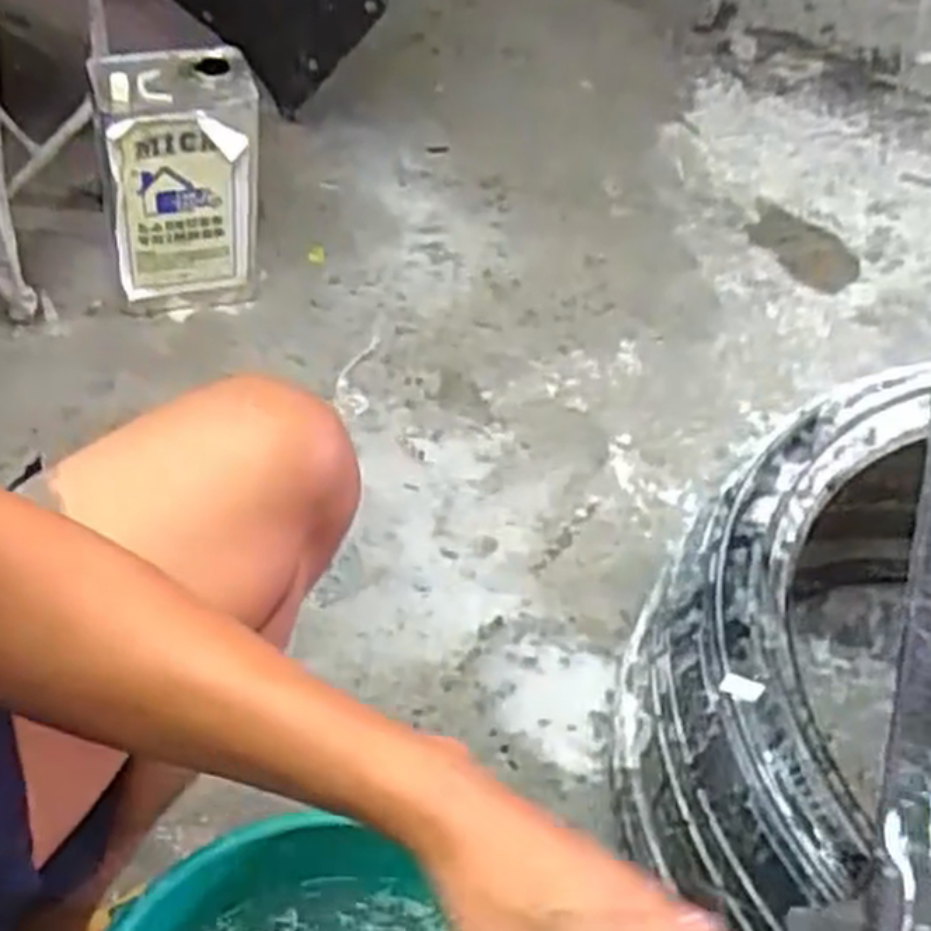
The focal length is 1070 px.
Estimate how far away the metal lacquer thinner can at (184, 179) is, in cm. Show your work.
Endpoints: (169, 51), (201, 304)
Actual size ≈ 27.3 cm
Apparent size = √((201 − 169)² + (304 − 51)²) = 255 px
Distance from the camera = focal length × actual size ÷ apparent size = 1070 × 27.3 ÷ 255 = 114.6 cm
